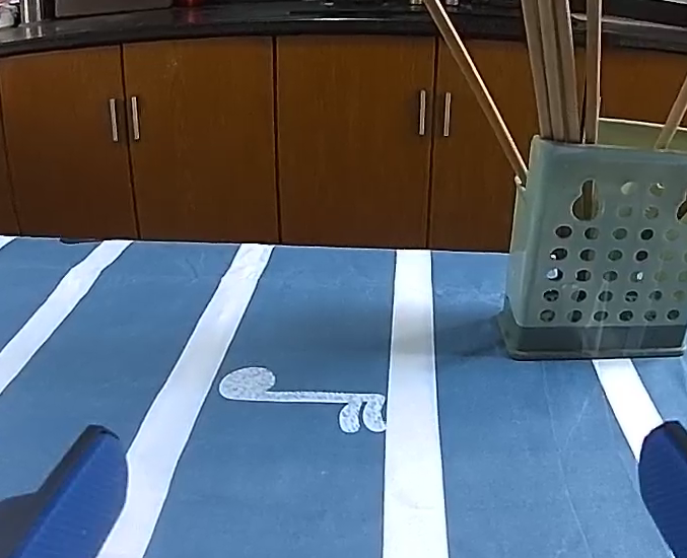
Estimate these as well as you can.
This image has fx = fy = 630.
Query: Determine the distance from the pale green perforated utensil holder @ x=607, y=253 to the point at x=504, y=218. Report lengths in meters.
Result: It's about 1.218 meters.
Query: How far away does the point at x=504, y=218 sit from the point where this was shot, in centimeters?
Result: Around 152.6 centimeters.
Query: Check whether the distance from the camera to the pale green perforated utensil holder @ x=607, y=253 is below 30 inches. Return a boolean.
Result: True
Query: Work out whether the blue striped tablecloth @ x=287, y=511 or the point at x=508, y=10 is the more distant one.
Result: The point at x=508, y=10 sits farther back.
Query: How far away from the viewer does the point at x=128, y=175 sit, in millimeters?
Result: Roughly 1488 millimeters.
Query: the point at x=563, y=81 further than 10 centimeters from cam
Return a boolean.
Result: True
